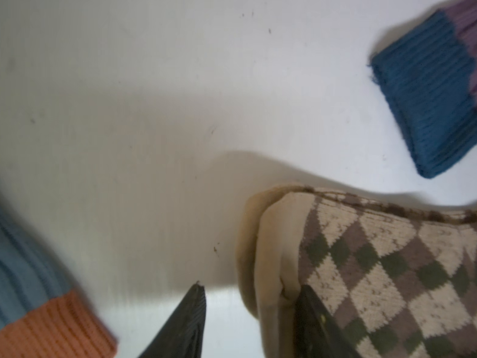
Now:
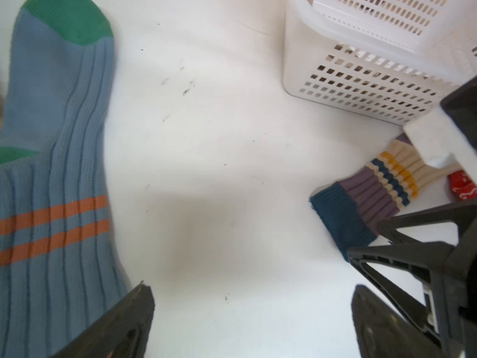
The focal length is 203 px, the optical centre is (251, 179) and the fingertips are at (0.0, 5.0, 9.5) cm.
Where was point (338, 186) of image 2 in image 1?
[441, 19]
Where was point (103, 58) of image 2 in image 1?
out of view
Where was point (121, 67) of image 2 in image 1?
out of view
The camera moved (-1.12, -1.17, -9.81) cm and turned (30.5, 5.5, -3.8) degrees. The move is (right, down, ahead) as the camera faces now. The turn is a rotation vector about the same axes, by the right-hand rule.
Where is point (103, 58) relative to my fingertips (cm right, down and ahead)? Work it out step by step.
Match in image 1: out of view, so can't triangulate
Depth: about 20.3 cm
Right of the camera: about -14.8 cm
Down from the camera: about -11.4 cm
Offset = (right, down, depth) - fingertips = (-14.8, -11.4, 20.3) - (0.0, 5.0, 9.5) = (-14.8, -16.4, 10.8) cm
Would the fingertips close on that exact spot? no
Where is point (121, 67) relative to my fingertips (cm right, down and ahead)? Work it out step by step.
Match in image 1: out of view, so can't triangulate
Depth: about 21.4 cm
Right of the camera: about -13.7 cm
Down from the camera: about -11.1 cm
Offset = (right, down, depth) - fingertips = (-13.7, -11.1, 21.4) - (0.0, 5.0, 9.5) = (-13.7, -16.1, 11.9) cm
Would the fingertips close on that exact spot? no
